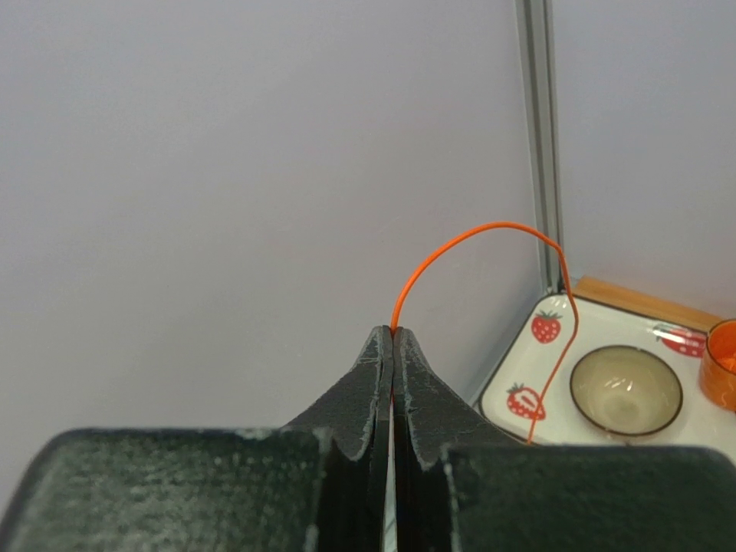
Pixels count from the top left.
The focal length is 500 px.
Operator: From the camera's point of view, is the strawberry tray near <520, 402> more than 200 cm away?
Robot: No
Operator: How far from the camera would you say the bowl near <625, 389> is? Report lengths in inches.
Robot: 24.9 in
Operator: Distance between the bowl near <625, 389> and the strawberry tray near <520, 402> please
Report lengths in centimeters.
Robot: 14.1 cm
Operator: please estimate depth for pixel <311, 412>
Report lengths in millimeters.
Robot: 87 mm
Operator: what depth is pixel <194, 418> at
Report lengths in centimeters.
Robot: 40.7 cm
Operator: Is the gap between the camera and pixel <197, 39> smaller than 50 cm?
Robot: Yes
